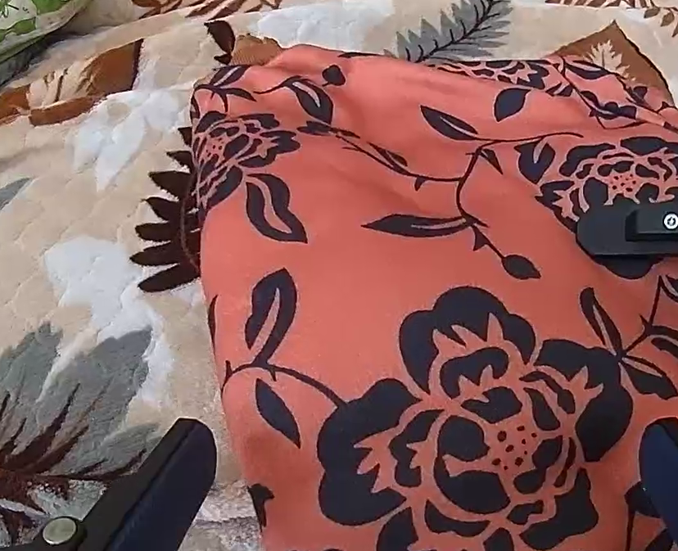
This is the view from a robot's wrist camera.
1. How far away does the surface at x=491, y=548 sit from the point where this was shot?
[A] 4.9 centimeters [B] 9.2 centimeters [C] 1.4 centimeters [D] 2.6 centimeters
[B] 9.2 centimeters
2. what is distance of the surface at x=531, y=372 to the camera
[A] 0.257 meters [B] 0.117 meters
[B] 0.117 meters
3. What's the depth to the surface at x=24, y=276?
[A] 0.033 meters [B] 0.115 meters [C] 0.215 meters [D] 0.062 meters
[C] 0.215 meters
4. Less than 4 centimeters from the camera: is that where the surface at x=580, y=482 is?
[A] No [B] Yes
[A] No
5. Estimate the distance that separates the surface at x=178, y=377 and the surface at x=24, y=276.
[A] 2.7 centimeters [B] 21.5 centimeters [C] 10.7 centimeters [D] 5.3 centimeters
[C] 10.7 centimeters
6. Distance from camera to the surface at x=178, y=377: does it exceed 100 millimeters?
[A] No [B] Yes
[B] Yes
